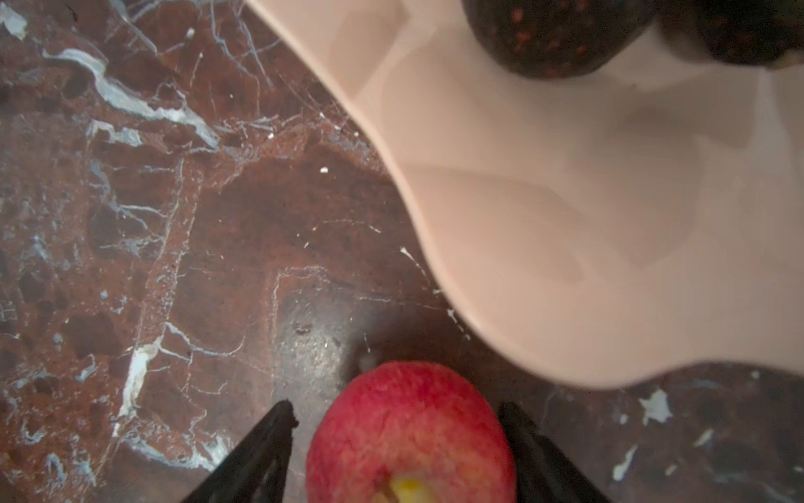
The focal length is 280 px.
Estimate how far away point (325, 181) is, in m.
0.124
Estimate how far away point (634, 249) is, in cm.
6.8
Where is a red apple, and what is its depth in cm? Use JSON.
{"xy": [408, 442], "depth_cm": 7.0}
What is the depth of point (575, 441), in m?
0.103
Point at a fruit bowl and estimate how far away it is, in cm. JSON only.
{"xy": [604, 196], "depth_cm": 8.1}
